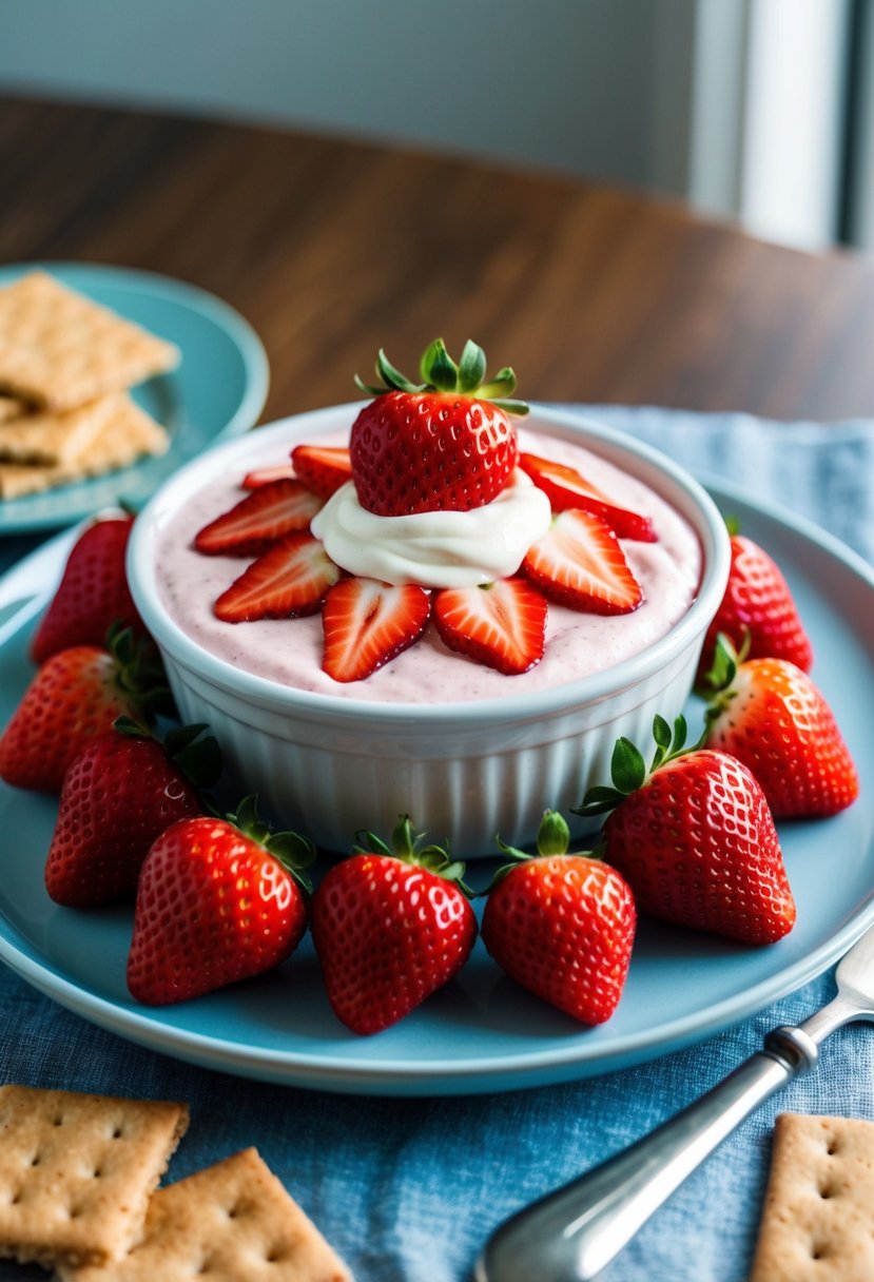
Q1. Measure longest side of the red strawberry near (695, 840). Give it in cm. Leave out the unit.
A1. 5.3

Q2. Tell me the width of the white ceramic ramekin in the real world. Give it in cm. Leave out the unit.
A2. 11.5

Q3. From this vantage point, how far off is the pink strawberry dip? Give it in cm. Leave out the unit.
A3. 51.9

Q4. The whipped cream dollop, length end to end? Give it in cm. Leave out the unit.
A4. 5.2

